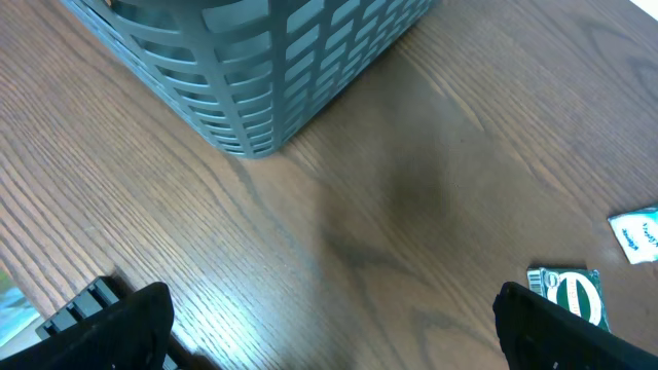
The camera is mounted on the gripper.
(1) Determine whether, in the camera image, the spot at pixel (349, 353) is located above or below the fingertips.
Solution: below
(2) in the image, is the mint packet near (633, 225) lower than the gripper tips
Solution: no
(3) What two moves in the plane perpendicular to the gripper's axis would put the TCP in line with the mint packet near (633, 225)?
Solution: 32.7 centimeters right; 12.3 centimeters down
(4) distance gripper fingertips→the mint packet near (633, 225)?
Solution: 41.9 centimeters
